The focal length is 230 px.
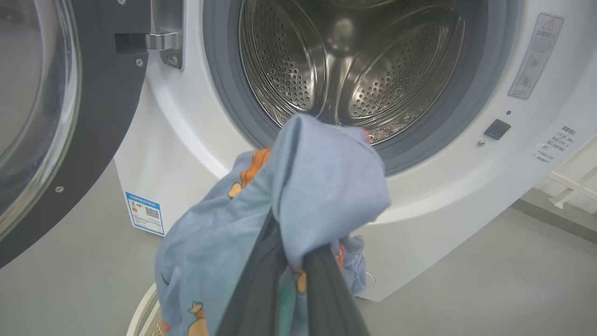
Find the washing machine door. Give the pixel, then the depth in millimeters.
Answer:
(107, 116), 210 millimeters

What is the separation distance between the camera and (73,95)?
173mm

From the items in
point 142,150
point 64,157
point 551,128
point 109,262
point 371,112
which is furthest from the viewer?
point 371,112

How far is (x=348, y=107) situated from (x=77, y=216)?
0.643 metres

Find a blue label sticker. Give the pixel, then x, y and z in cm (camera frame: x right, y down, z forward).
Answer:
(144,213), at (-29.2, 9.5, 43.2)

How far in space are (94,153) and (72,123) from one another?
4.2 centimetres

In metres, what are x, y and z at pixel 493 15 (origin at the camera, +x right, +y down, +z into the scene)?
(0.181, -0.137, 0.202)

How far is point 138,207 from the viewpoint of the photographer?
0.424m

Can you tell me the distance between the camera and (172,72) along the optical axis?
27.3 centimetres

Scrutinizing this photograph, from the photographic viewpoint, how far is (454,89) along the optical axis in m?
0.261

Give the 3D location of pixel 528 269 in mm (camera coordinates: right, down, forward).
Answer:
(872, 399, 823)

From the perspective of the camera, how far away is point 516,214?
3.682 ft

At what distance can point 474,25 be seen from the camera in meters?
0.224

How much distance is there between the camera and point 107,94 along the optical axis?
20.0cm

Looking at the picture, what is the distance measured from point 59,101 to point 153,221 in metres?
0.338

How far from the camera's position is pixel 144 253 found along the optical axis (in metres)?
0.457

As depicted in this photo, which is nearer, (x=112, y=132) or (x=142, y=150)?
(x=112, y=132)

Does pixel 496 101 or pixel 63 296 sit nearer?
pixel 496 101

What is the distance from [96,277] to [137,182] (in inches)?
7.72
